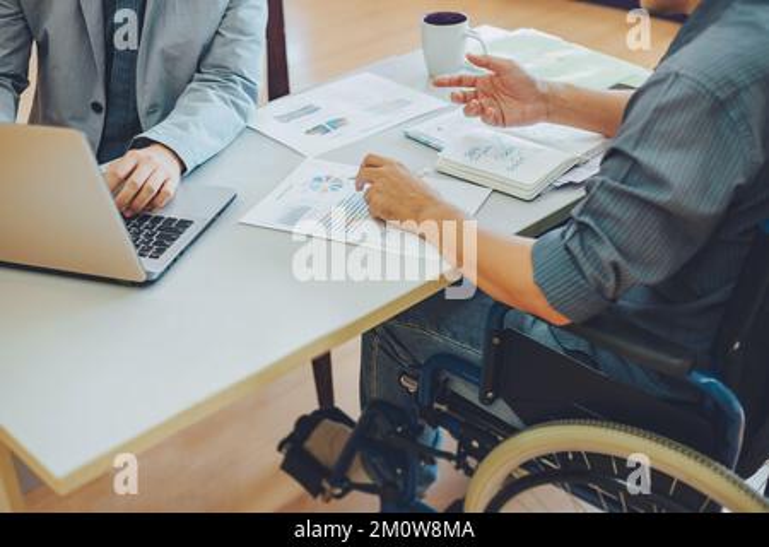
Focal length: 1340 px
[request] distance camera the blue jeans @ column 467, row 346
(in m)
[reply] 2.064 m
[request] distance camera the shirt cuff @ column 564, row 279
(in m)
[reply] 1.780 m
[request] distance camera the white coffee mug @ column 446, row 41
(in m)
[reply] 2.384 m
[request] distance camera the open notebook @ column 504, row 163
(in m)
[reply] 2.075 m
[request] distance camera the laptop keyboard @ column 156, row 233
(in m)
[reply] 1.936 m
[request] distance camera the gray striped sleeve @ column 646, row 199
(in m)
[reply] 1.693 m
